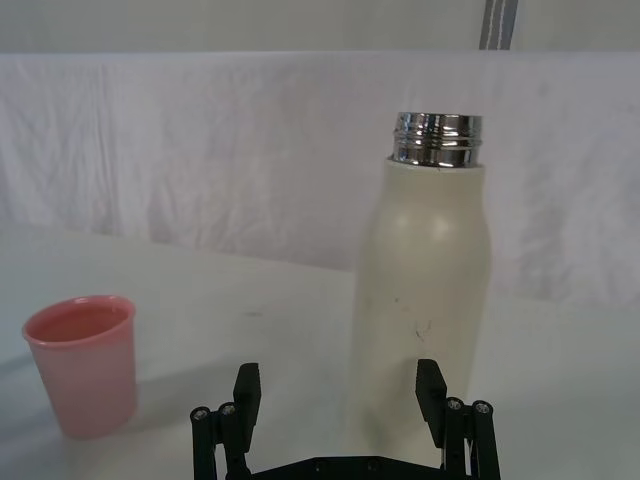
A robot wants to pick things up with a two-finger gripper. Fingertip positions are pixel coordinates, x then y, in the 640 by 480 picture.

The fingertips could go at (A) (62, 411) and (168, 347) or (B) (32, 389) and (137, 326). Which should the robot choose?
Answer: B

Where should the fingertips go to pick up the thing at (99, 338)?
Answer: [[11, 374], [153, 334]]

